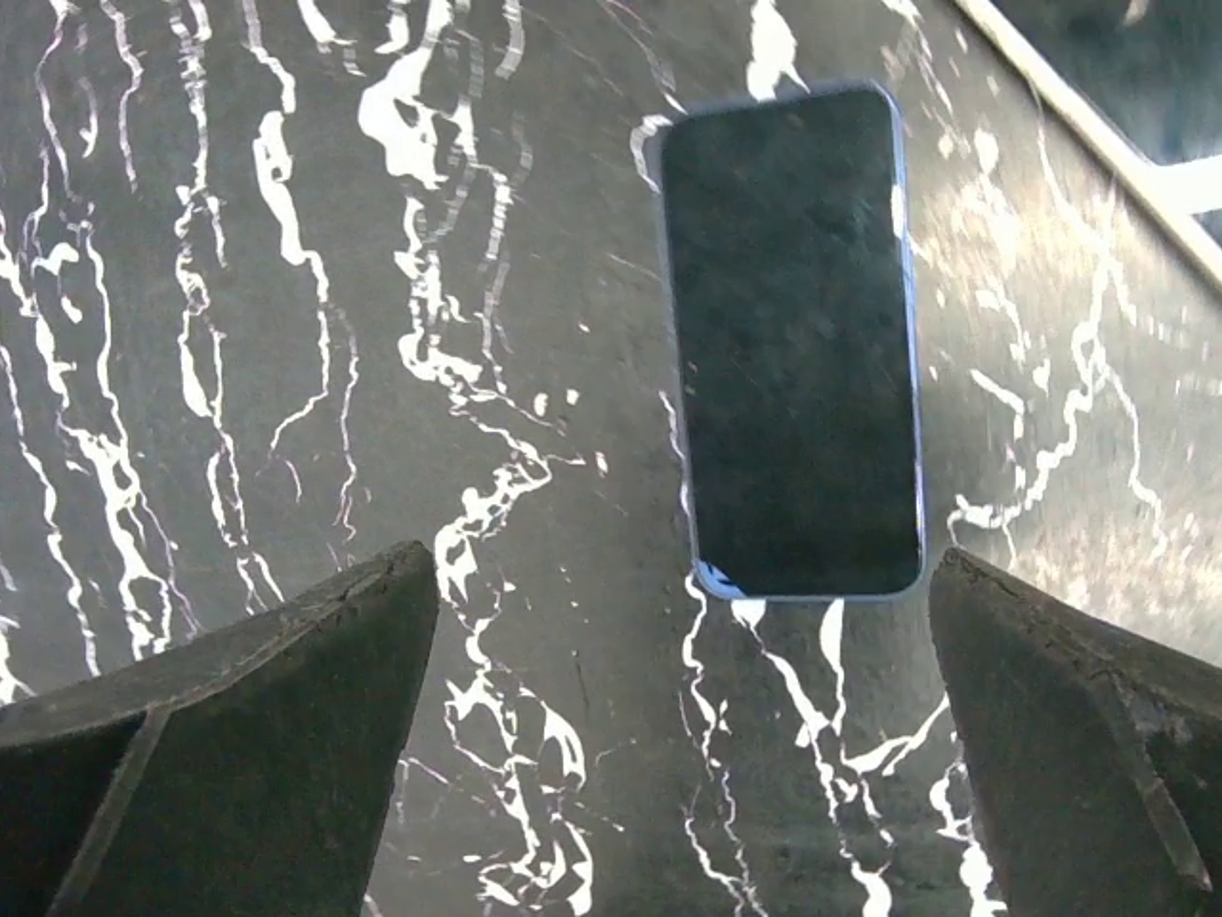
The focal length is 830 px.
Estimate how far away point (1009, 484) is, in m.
0.24
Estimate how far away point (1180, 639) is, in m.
0.23
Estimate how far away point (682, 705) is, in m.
0.28
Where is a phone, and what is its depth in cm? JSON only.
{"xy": [778, 172], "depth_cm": 23.4}
